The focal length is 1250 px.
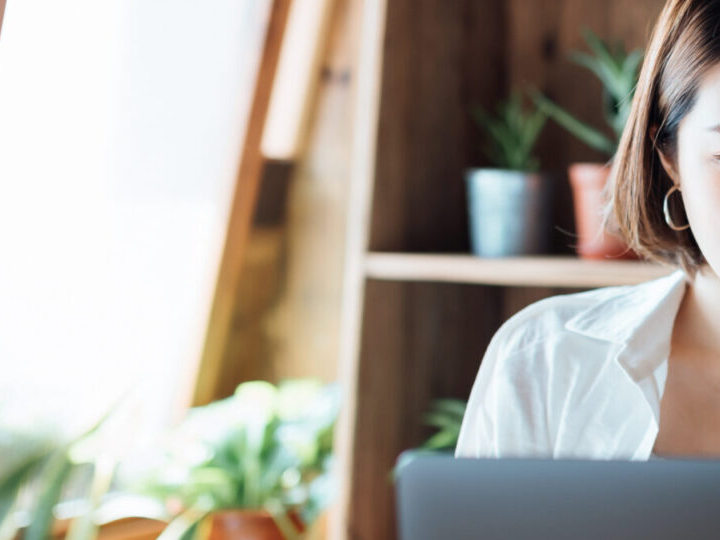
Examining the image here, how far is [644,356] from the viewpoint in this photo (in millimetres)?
1159

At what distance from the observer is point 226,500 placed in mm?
2312

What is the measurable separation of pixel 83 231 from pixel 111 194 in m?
0.09

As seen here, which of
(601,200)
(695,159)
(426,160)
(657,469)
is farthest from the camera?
(426,160)

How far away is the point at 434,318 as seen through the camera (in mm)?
2110

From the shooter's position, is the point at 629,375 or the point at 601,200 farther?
the point at 601,200

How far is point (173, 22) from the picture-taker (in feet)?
7.95

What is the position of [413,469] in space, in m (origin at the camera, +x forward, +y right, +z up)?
(0.69, 0.03, -0.11)

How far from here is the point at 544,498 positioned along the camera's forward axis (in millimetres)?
670

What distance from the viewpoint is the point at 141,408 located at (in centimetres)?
262

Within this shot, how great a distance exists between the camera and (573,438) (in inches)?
47.1

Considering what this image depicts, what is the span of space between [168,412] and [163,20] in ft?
2.64

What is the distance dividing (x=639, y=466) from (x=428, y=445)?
1448 mm

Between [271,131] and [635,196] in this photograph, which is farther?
[271,131]

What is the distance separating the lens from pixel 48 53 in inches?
87.0

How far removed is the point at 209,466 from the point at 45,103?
2.27 feet

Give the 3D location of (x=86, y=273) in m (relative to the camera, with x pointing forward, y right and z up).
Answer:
(2.43, -0.50, -0.01)

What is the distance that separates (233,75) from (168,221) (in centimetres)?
31

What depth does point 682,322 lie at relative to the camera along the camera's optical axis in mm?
1159

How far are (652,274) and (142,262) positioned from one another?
1173 mm

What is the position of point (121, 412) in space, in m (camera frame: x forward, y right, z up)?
(2.56, -0.46, -0.28)

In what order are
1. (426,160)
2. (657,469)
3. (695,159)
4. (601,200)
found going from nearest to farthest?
(657,469)
(695,159)
(601,200)
(426,160)
